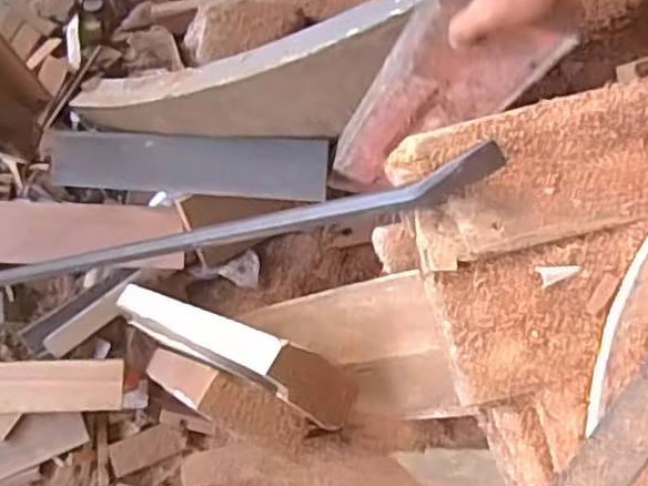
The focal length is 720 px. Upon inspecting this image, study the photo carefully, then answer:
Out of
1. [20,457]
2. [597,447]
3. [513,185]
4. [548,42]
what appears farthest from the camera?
[20,457]

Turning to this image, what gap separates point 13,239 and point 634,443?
86.9 cm

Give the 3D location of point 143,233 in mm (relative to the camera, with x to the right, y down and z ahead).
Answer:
(-259, -14, 1026)

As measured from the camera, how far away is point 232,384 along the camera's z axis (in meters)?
0.68

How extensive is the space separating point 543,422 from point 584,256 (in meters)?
0.12

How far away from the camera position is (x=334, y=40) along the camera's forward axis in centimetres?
88.5

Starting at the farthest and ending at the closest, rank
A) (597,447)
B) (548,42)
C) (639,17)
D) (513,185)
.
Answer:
(639,17)
(548,42)
(513,185)
(597,447)

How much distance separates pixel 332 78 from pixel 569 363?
534mm

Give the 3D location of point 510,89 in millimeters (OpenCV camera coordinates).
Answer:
(181, -150, 707)

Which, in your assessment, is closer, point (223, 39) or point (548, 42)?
point (548, 42)

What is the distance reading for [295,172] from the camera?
38.78 inches

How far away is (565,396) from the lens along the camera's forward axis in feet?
1.69

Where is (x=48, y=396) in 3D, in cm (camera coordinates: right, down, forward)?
(-39.1, 21.7, 101.9)

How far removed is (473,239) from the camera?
53.9 centimetres

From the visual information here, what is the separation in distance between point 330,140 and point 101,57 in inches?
16.67

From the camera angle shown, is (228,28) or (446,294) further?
(228,28)

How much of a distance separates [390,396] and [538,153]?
1.071ft

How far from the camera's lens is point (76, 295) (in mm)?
1053

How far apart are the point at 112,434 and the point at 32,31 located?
2.102ft

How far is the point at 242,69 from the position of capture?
936mm

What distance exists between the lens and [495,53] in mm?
649

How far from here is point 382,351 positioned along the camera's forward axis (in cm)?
75.5

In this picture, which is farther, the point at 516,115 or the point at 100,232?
the point at 100,232
